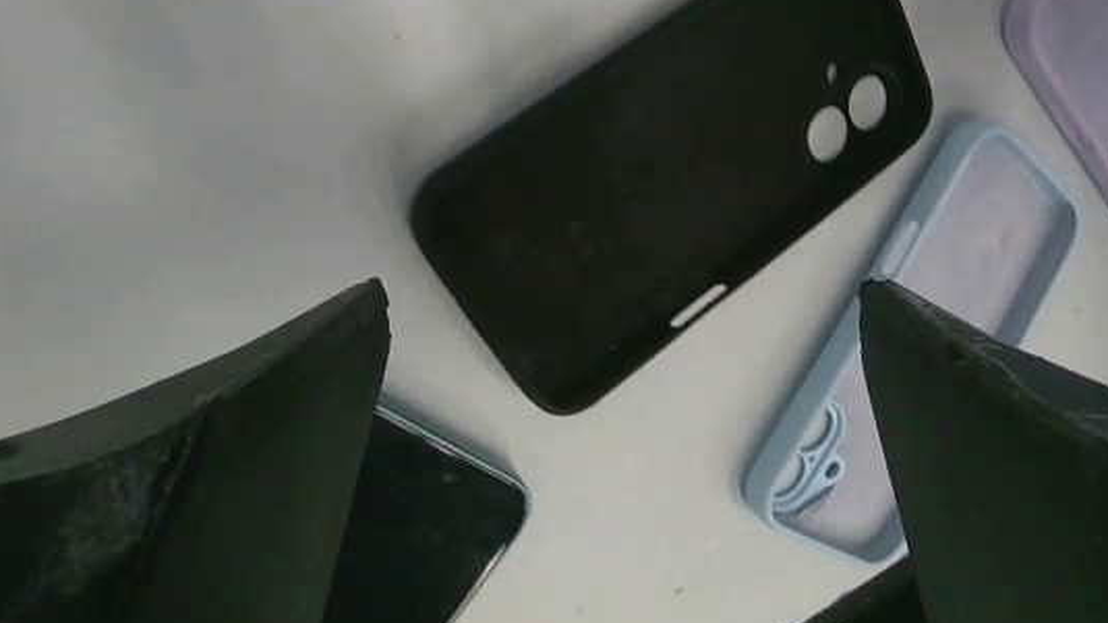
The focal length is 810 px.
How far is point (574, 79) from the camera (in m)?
0.207
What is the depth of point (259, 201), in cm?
18.2
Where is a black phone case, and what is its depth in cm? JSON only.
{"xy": [636, 193], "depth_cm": 21.9}
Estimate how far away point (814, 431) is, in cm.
26.9
